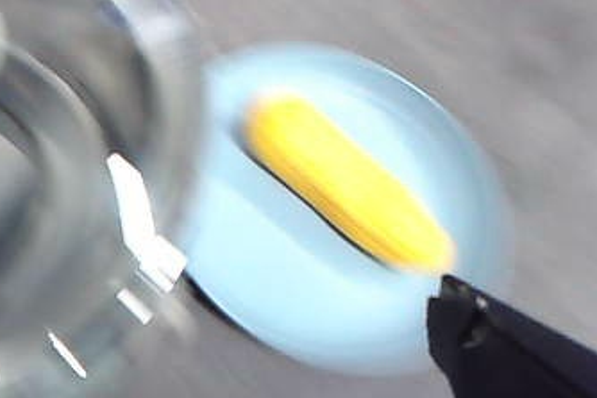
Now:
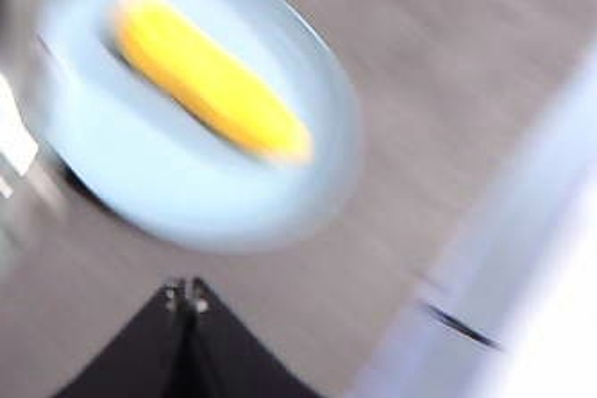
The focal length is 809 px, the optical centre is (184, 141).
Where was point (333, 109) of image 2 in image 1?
[479, 222]
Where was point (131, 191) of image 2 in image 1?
[260, 302]
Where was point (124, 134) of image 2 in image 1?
[254, 238]
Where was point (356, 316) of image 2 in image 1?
out of view
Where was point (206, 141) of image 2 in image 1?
[340, 250]
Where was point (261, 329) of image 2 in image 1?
out of view
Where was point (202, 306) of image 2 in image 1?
on the gripper
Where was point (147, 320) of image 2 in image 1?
on the gripper
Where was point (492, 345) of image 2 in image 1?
out of view
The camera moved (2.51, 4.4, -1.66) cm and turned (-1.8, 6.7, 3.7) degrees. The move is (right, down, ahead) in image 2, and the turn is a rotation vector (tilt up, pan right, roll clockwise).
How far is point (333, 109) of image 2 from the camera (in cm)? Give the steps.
In image 1: (479, 222)
Lens distortion: small
With the camera's turn undone = (479, 222) rotated by (1.8, -6.7, -3.7) degrees = (379, 179)
Disparity in y = 179 - 109 = 70 px
Pixels from centre = 179 - 141 = 38 px
Depth = (focal length * move down - pixels from centre * move ahead) / disparity = (809 * 4.4 - 38 * (-1.66)) / 70 = (3559.6 - (-63.08)) / 70 = 3622.68 / 70 = 51.8 cm
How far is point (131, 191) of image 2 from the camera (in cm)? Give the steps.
In image 1: (260, 302)
Lens distortion: small
With the camera's turn undone = (260, 302) rotated by (1.8, -6.7, -3.7) degrees = (174, 273)
Disparity in y = 273 - 191 = 82 px
Pixels from centre = 273 - 141 = 132 px
Depth = (focal length * move down - pixels from centre * move ahead) / disparity = (809 * 4.4 - 132 * (-1.66)) / 82 = (3559.6 - (-219.12)) / 82 = 3778.72 / 82 = 46.1 cm
